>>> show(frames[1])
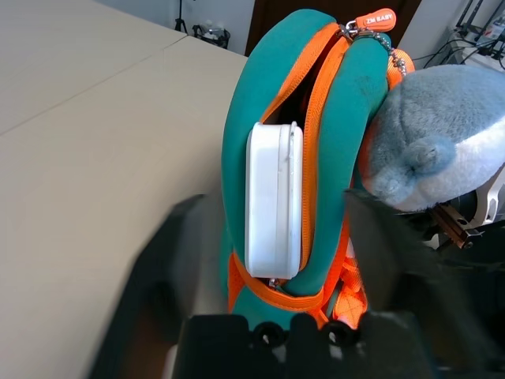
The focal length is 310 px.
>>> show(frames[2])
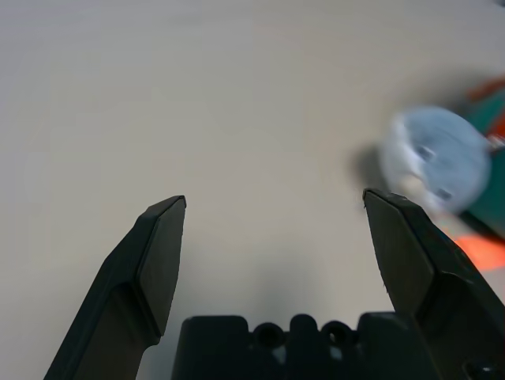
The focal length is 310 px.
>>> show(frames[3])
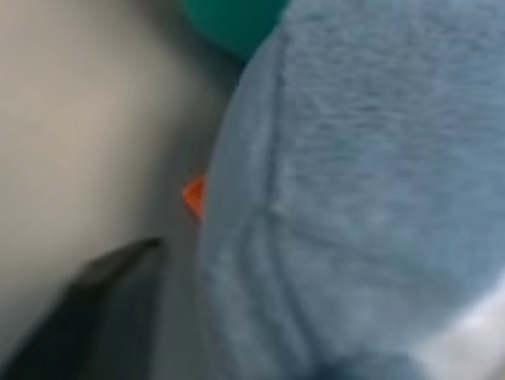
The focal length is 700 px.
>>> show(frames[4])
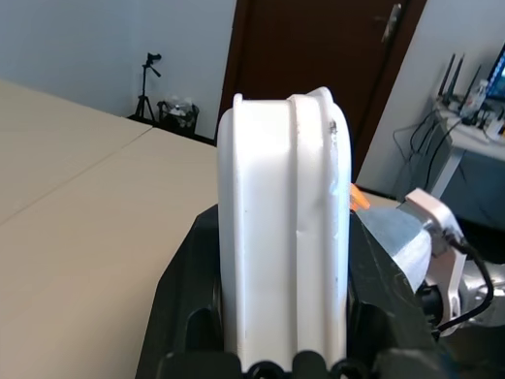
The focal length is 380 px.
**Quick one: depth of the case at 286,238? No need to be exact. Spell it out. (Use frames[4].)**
Eight centimetres.

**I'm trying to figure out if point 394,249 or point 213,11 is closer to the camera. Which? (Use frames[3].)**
Point 394,249.

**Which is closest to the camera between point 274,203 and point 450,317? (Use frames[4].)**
Point 274,203.

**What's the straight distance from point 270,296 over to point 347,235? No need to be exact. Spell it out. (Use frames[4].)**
Two centimetres.

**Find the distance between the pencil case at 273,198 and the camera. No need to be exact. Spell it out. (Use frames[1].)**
Sixteen centimetres.

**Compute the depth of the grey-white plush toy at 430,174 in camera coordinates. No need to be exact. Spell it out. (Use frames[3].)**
Ten centimetres.

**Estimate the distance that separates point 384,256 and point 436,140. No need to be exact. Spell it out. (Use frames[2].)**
Seventeen centimetres.

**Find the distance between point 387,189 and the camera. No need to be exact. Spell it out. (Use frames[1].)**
Fifteen centimetres.

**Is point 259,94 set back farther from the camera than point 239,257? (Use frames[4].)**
Yes.

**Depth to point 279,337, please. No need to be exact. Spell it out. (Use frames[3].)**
Ten centimetres.

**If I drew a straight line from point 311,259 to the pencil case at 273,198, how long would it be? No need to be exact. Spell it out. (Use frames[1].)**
Five centimetres.

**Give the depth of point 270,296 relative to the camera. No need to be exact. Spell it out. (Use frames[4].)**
Eight centimetres.

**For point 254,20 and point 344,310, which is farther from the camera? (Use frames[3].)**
Point 254,20.

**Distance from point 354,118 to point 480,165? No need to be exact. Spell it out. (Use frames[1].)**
Six centimetres.

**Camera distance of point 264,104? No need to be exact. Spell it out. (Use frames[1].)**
Eighteen centimetres.

